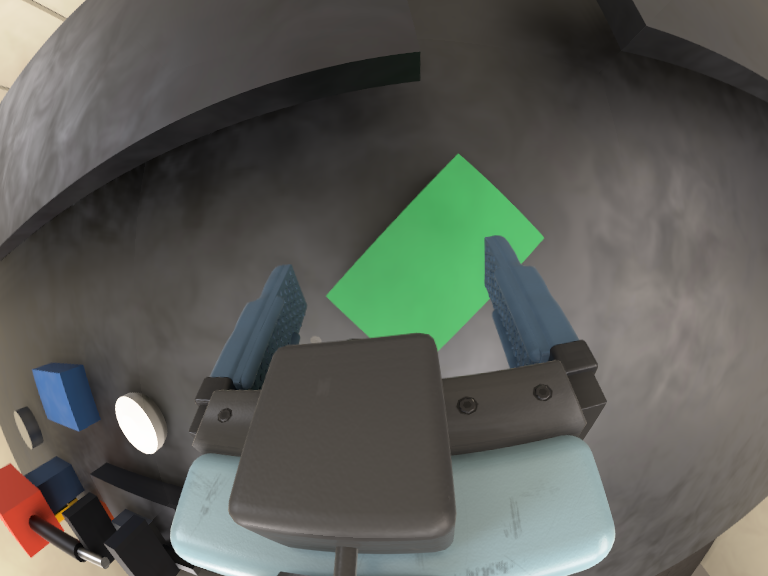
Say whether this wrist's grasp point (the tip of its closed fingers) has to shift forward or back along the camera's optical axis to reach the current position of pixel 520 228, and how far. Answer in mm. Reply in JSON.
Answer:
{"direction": "forward", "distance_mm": 36}

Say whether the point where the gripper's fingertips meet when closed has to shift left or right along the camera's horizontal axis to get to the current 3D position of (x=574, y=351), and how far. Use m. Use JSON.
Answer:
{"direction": "right", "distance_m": 0.052}

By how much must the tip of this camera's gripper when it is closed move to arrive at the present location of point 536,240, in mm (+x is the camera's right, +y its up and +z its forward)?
(98, 24, 35)

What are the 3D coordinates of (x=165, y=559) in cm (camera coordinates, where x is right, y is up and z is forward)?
(-30.0, -37.3, 24.7)

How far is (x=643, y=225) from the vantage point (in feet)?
0.744

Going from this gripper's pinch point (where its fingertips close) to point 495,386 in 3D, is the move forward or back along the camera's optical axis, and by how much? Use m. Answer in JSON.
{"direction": "back", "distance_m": 0.091}

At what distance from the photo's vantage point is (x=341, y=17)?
0.123 m

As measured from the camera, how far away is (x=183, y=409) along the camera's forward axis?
29.6cm

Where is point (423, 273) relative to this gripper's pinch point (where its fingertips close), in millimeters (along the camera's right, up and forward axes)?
(23, 2, 45)

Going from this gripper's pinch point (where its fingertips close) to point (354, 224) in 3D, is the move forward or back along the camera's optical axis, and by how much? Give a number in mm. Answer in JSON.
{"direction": "forward", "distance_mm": 96}

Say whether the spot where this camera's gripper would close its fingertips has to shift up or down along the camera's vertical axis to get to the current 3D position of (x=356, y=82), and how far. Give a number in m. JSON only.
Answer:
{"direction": "up", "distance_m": 0.104}

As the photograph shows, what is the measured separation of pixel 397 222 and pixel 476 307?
2.97 inches

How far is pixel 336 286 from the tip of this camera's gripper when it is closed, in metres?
0.063

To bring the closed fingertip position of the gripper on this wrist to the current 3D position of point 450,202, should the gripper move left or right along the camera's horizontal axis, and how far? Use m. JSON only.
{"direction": "right", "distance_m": 0.040}

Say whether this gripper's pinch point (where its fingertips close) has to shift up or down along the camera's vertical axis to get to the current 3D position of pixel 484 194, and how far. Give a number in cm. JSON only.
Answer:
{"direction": "up", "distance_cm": 5.3}

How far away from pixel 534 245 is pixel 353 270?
0.122m

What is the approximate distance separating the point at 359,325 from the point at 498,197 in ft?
0.411

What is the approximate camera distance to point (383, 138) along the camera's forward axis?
244 mm

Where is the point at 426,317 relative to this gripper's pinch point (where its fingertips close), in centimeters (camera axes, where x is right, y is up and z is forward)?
(2.5, -2.7, 4.8)

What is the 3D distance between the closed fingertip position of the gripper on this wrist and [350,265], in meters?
0.105
